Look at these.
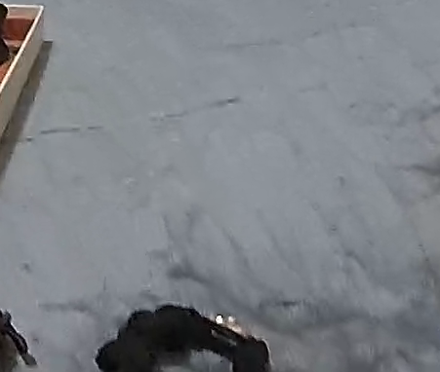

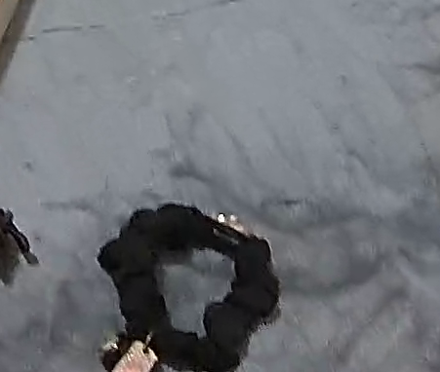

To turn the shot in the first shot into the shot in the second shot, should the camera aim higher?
no
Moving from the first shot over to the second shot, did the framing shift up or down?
down
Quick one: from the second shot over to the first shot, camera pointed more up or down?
up
